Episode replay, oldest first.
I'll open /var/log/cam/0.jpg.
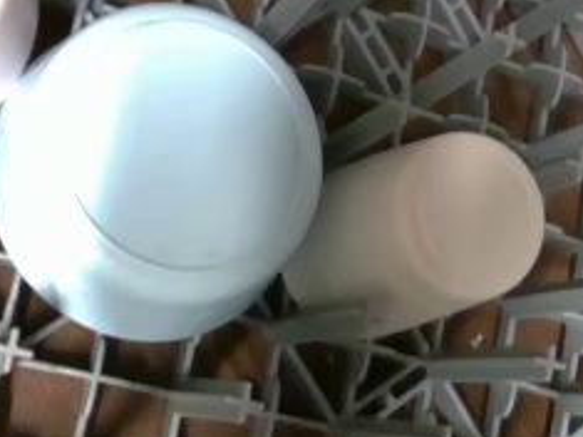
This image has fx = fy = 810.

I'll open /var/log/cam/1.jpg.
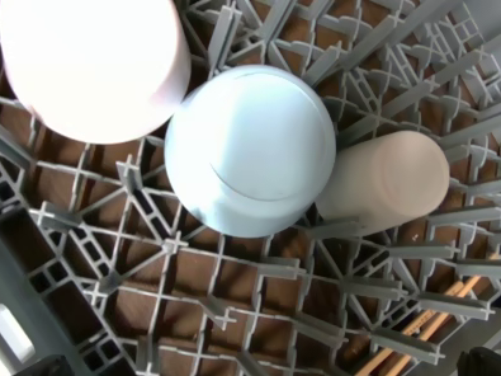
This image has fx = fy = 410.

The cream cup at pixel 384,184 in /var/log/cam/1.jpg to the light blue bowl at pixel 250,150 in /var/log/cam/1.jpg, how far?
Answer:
8.9 centimetres
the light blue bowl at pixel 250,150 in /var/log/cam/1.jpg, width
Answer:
10.0 centimetres
